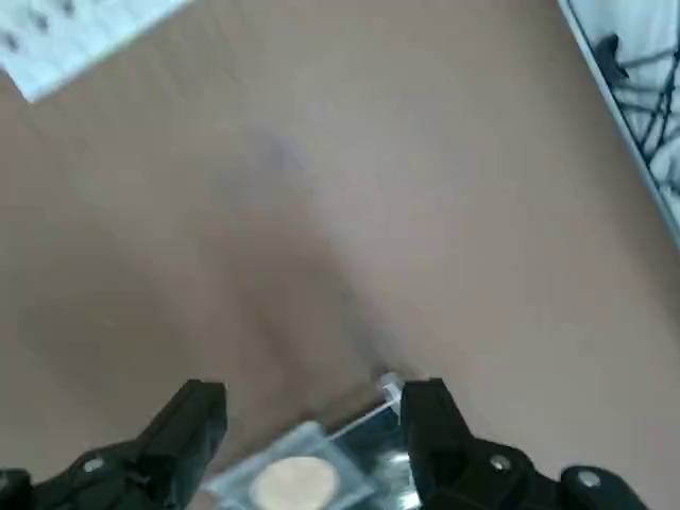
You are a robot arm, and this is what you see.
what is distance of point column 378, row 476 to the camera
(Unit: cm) ~44.2 centimetres
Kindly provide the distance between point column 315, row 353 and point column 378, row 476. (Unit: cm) ~15.5 centimetres
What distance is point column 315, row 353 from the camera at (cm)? ~42.3 centimetres
